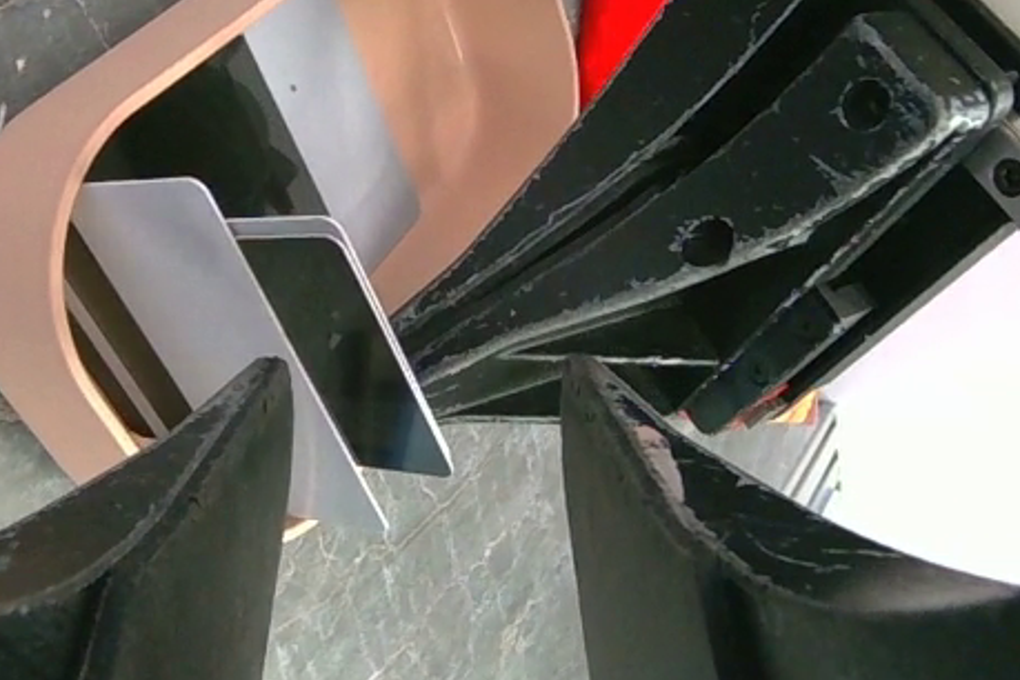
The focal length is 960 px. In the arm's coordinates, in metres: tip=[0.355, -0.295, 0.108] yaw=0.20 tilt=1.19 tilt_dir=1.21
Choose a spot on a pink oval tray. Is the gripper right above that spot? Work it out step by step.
Pink oval tray: at (1, 298)
Going straight down, the gripper lands at: (110, 353)
Error right in the image ≈ -0.028 m
Error up in the image ≈ 0.012 m
Image right, in the arm's axes = (cos(yaw), sin(yaw)) = (cos(0.20), sin(0.20)) = (0.980, 0.199)
Image up, in the arm's axes = (-sin(yaw), cos(yaw)) = (-0.199, 0.980)
Move = error right × image right + error up × image up = -0.028 × (0.980, 0.199) + 0.012 × (-0.199, 0.980) = (-0.030, 0.006) m
Goal = tip + move = (0.355, -0.295) + (-0.030, 0.006) = (0.325, -0.289) m
Length of the move = √((-0.030)² + 0.006²) = 0.031 m
Lined up (within 0.02 m)? 0.031 ≥ 0.02, so no
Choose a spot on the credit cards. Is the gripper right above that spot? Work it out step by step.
Credit cards: at (198, 278)
Going straight down, the gripper lands at: (110, 353)
Error right in the image ≈ -0.003 m
Error up in the image ≈ 0.015 m
Image right, in the arm's axes = (cos(yaw), sin(yaw)) = (cos(0.20), sin(0.20)) = (0.980, 0.199)
Image up, in the arm's axes = (-sin(yaw), cos(yaw)) = (-0.199, 0.980)
Move = error right × image right + error up × image up = -0.003 × (0.980, 0.199) + 0.015 × (-0.199, 0.980) = (-0.006, 0.014) m
Goal = tip + move = (0.355, -0.295) + (-0.006, 0.014) = (0.349, -0.281) m
Length of the move = √((-0.006)² + 0.014²) = 0.015 m
Lined up (within 0.02 m)? 0.015 < 0.02, so yes
